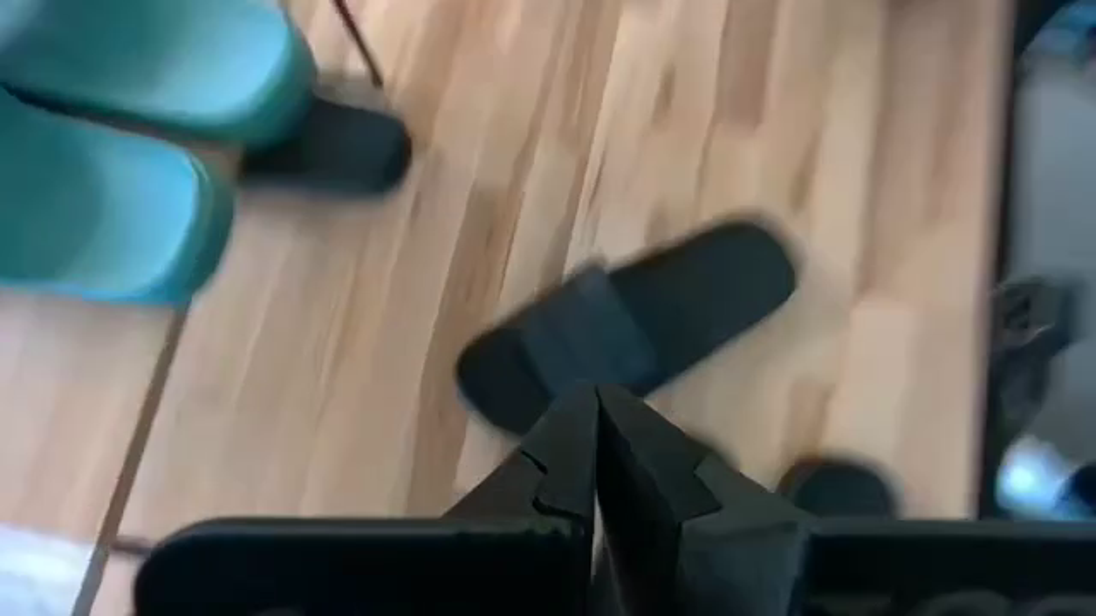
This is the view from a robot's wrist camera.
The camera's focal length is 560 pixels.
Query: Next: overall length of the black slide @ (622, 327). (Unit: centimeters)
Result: 24.3
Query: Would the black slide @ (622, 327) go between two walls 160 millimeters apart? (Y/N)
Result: Y
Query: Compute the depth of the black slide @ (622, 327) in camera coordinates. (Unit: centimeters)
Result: 36.2
